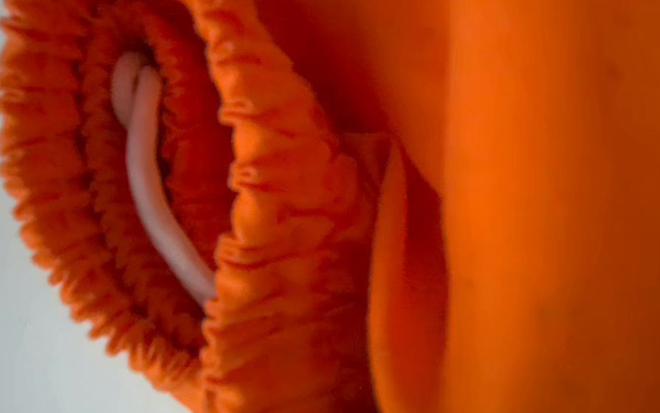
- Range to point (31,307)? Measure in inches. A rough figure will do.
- Around 8 in
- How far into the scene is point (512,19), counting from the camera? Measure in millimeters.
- Around 65 mm
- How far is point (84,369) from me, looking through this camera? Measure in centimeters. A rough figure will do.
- Around 18 cm
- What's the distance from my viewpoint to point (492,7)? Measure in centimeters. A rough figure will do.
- Around 7 cm
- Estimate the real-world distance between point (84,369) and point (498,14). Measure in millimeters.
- Around 177 mm
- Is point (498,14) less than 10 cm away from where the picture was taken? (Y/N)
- Y
